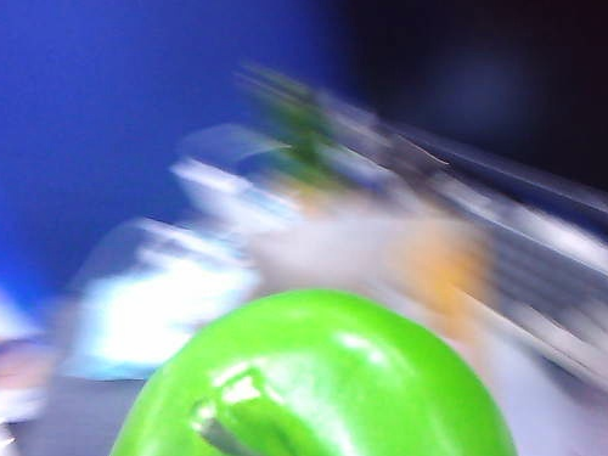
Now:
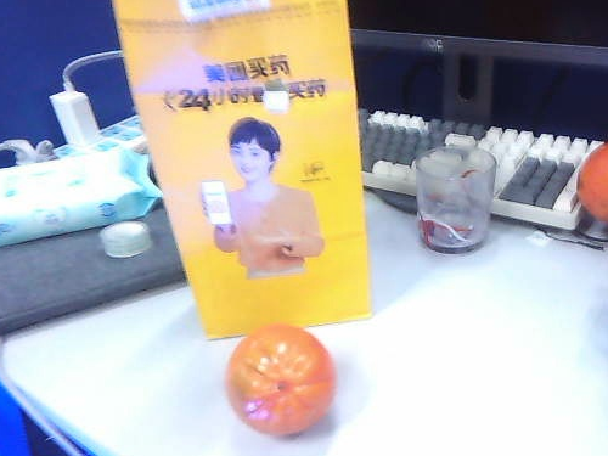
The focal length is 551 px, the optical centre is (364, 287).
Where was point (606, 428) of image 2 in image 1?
out of view
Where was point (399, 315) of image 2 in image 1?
out of view
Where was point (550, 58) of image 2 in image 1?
out of view
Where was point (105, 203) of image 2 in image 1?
hidden
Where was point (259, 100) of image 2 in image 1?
hidden
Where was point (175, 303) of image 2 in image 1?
out of view
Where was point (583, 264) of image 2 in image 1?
out of view
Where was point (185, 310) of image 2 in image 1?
out of view
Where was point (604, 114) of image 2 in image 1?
out of view
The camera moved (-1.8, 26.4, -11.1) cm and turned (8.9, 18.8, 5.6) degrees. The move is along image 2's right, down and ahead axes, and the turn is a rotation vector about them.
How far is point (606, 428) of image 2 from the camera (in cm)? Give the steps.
Match in image 1: out of view, so can't triangulate
Depth ≈ 38.8 cm
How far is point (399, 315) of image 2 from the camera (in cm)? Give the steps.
Match in image 1: out of view, so can't triangulate
Depth ≈ 50.2 cm
